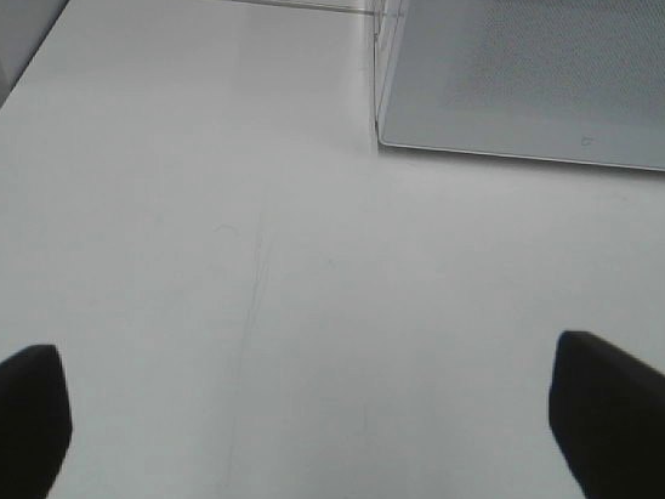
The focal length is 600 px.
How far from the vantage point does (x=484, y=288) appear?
1.485ft

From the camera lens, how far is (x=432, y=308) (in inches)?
17.17

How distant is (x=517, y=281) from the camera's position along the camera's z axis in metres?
0.46

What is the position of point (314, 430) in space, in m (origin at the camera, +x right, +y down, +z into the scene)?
(-0.011, 0.111, 0.371)

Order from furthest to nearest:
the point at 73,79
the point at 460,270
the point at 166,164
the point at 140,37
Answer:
the point at 140,37, the point at 73,79, the point at 166,164, the point at 460,270

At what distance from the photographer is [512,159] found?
0.54m

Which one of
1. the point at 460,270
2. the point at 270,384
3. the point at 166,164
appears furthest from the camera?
the point at 166,164

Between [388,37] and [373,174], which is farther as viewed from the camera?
[373,174]

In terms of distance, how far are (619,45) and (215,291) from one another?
13.34 inches

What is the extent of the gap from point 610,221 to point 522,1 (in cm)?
20.1

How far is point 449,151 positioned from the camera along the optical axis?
0.53m

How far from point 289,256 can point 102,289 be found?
13.6 cm

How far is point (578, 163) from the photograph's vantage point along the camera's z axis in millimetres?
545

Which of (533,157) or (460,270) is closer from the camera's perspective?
(460,270)

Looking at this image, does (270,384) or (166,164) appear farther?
(166,164)

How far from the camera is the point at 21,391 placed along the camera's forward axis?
0.10 meters

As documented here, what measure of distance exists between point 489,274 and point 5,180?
1.289 ft

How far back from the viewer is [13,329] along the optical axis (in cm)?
39.7

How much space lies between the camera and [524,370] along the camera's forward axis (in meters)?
0.41

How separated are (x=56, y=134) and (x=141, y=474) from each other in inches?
12.61

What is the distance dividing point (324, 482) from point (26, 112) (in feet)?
1.38

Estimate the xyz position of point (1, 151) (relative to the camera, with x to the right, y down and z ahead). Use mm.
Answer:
(-280, -83, 503)

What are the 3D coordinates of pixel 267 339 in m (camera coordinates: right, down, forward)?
(-0.044, 0.061, 0.409)
